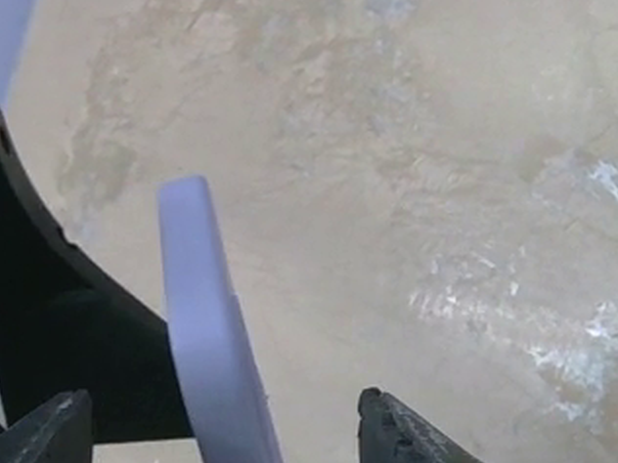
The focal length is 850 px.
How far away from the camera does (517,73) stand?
0.39 m

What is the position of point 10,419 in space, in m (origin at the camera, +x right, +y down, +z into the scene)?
(-0.087, 0.055, 0.237)

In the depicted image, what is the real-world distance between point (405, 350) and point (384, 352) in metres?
0.01

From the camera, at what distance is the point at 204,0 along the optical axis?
1.768 feet

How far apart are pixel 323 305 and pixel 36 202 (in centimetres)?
22.5

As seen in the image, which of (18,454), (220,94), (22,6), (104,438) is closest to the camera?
(18,454)

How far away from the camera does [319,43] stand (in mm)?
468

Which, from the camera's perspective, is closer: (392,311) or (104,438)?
(104,438)

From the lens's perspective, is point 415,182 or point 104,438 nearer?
point 104,438

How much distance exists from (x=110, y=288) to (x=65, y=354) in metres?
0.02

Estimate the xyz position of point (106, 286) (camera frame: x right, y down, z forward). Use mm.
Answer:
(-55, 15, 228)

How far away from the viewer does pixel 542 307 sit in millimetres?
356

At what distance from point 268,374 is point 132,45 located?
26.3cm

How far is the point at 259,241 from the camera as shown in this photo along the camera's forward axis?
46.2cm

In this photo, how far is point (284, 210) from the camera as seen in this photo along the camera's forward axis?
1.497 feet

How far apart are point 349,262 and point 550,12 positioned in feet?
0.47

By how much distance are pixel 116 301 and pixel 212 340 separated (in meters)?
0.07

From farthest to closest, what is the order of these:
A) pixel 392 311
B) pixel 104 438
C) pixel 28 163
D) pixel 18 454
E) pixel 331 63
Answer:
pixel 28 163
pixel 331 63
pixel 392 311
pixel 104 438
pixel 18 454

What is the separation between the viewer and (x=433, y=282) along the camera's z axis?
0.39 meters

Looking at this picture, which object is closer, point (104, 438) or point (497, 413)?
point (104, 438)

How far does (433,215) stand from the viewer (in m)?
0.40

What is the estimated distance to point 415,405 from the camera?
38.0 centimetres

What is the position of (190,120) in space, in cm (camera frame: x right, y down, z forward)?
(-7.3, -6.7, 52.0)
